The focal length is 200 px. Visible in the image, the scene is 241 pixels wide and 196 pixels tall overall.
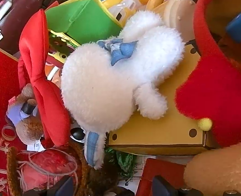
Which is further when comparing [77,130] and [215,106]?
[77,130]

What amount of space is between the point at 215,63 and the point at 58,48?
0.643 feet

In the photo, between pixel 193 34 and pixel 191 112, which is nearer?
pixel 191 112

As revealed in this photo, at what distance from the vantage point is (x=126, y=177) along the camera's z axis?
0.764 ft

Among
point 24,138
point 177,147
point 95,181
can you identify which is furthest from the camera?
point 24,138

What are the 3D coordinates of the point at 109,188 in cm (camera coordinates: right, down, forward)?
(-1.2, 10.7, 23.2)

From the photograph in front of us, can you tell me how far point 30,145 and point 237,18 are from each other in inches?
14.71

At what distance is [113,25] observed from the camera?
0.234 m

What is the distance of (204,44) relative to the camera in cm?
15.3

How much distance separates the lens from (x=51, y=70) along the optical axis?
0.329m

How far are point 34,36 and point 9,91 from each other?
214 millimetres

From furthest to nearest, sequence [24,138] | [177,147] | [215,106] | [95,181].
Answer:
[24,138], [95,181], [177,147], [215,106]

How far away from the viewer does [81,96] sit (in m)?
0.159

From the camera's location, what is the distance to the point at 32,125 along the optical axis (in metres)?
0.323

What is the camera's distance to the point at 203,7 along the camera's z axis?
0.548ft

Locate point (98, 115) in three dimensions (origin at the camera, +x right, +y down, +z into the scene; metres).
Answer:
(-0.016, 0.013, 0.158)

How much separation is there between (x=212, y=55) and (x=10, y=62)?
0.383 meters

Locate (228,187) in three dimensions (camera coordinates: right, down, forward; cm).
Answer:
(6.4, 5.0, 10.2)

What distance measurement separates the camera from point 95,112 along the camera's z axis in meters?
0.157

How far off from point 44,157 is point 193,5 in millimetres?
259

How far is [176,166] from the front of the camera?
0.657 ft

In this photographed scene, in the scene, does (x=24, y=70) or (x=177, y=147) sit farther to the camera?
(x=24, y=70)
